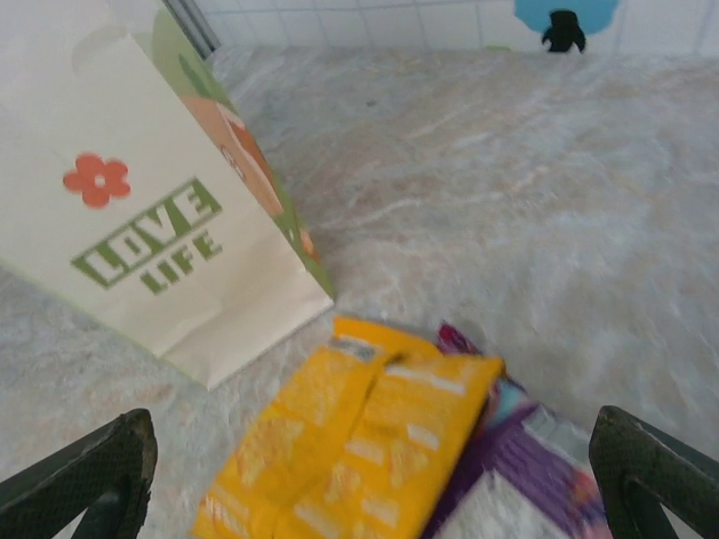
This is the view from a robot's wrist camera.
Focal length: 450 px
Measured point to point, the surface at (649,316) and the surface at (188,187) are 252 mm apart.
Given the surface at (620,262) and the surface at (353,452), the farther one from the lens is the surface at (620,262).
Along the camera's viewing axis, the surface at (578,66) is 379 mm out.
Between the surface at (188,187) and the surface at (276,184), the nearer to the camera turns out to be the surface at (188,187).
